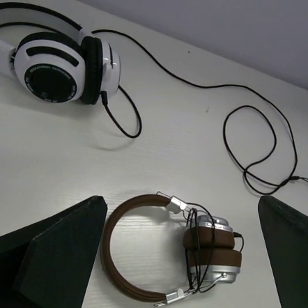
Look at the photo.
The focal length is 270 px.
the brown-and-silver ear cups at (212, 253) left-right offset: 3 centimeters to the right
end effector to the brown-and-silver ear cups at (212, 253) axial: 7 centimeters
